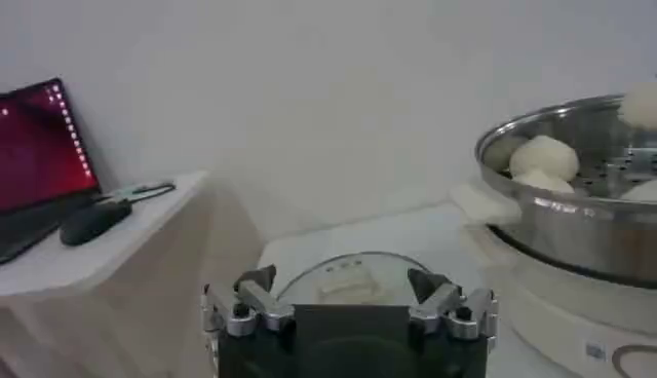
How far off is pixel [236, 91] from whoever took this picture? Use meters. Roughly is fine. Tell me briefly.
0.70 meters or so.
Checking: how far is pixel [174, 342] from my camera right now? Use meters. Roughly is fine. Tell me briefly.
It's about 0.98 meters away.
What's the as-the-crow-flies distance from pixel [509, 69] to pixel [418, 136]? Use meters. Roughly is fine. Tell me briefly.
My estimate is 0.20 meters.
